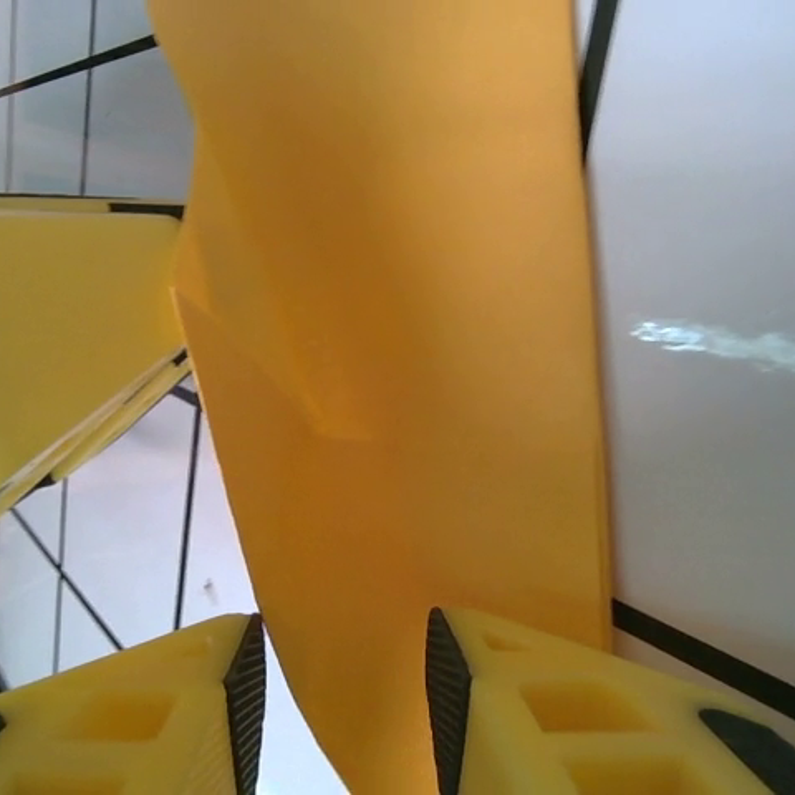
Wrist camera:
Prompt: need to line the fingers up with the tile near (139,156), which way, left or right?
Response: From what I can see, left.

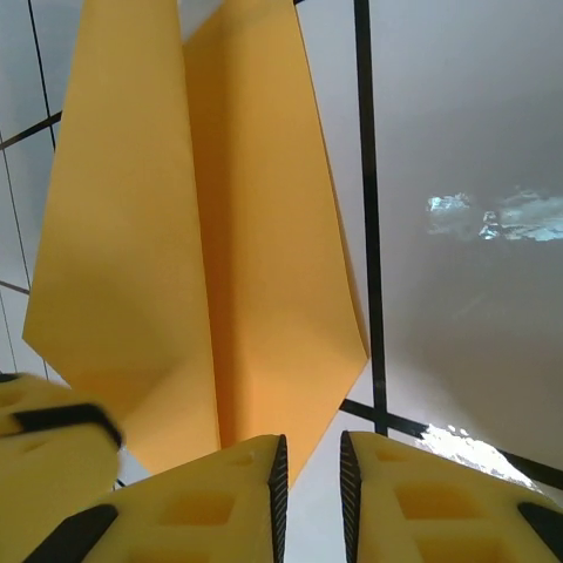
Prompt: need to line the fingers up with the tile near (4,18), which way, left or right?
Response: From what I can see, left.

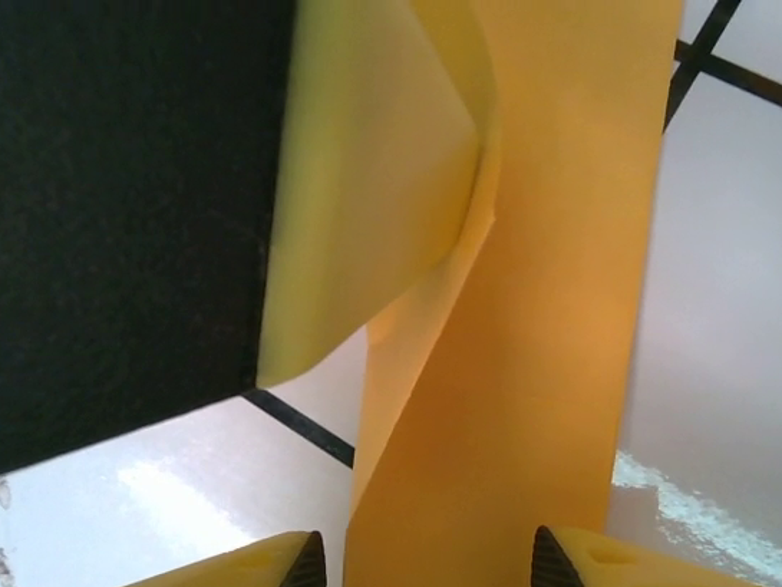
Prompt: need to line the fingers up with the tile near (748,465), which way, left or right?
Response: From what I can see, right.

